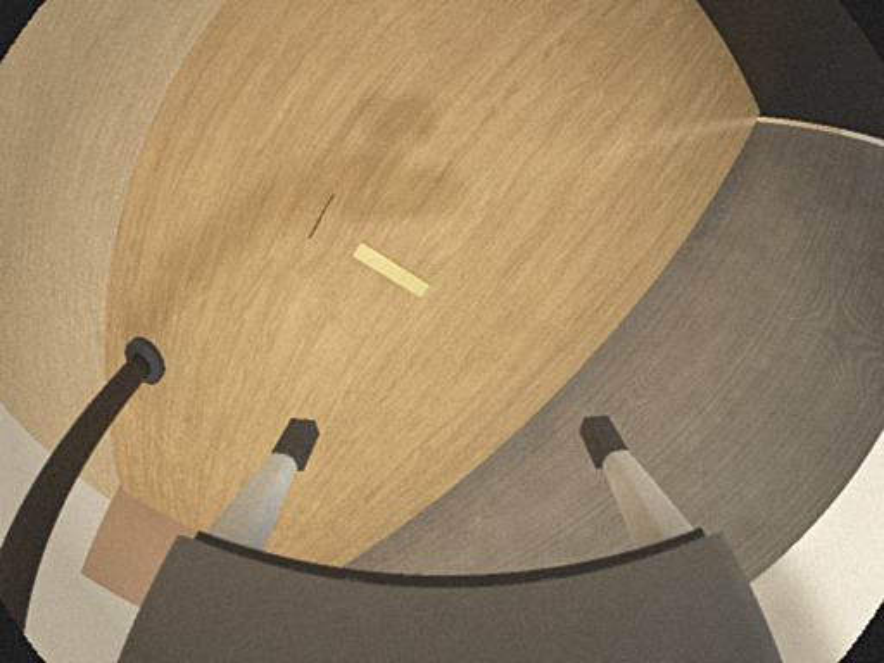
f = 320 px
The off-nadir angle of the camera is 30°.
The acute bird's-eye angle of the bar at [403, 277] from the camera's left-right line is 37°.
